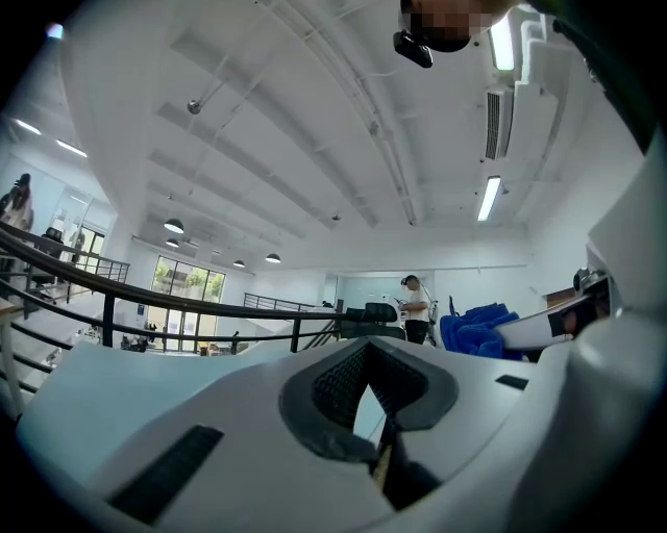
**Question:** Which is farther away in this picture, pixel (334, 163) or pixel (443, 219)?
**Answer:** Pixel (443, 219).

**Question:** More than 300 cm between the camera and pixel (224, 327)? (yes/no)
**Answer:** Yes.

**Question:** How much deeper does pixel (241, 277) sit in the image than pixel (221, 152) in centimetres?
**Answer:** 463 cm.

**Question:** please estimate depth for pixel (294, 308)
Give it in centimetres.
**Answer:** 549 cm.

